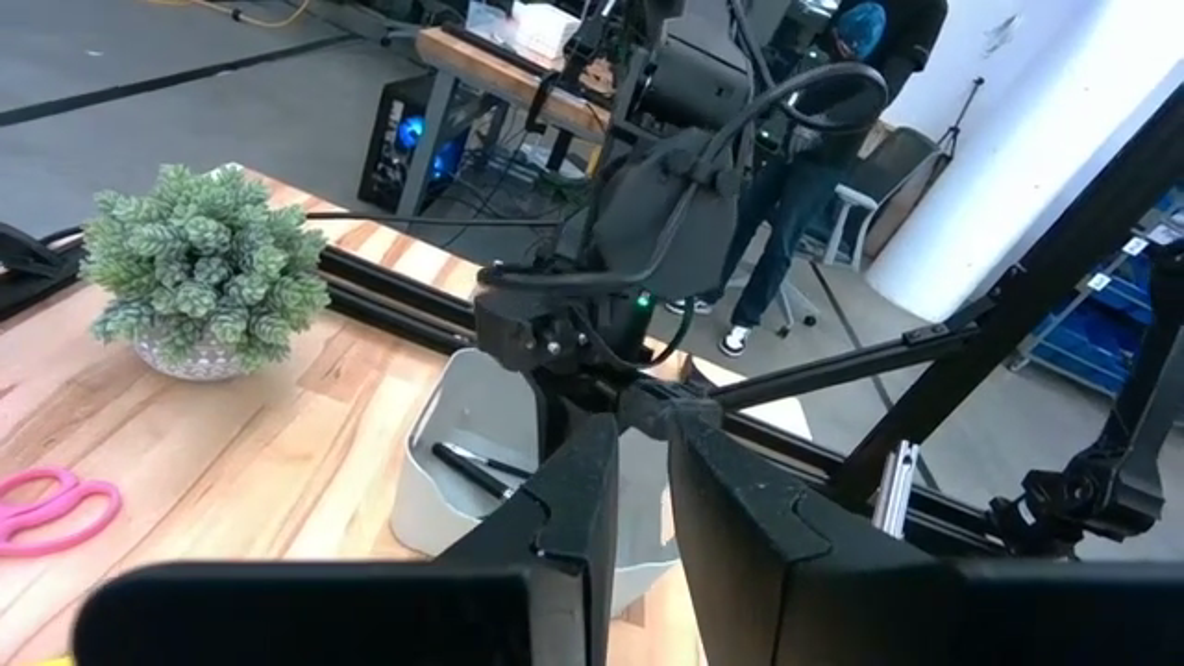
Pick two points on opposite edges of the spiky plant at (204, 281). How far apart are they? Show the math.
Real span ≈ 12.6 cm
Opposite edges: (197, 344), (219, 166)
Apparent span = √((219 - 197)² + (344 - 166)²) = 179 px
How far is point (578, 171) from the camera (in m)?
3.295
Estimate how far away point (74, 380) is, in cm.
39.8
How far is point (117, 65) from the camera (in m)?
2.596
